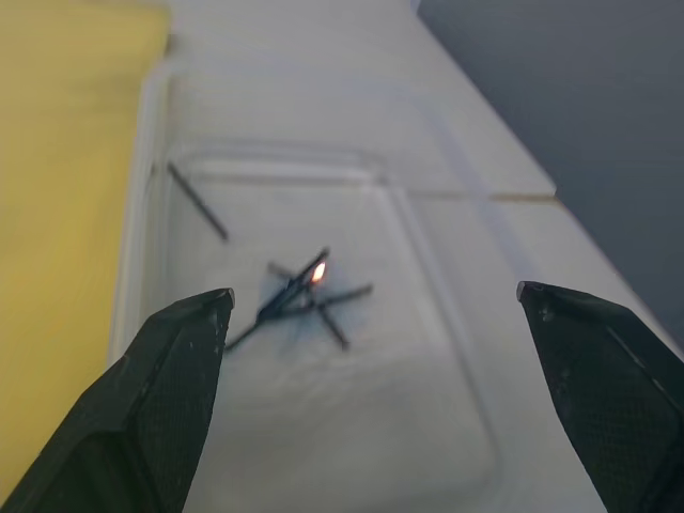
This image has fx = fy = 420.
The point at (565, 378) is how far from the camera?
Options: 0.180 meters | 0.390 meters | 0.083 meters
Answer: 0.083 meters
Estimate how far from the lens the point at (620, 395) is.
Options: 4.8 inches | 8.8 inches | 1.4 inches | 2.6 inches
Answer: 2.6 inches
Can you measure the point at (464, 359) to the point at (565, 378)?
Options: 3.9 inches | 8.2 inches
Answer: 3.9 inches
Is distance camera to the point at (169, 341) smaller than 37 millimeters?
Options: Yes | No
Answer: No
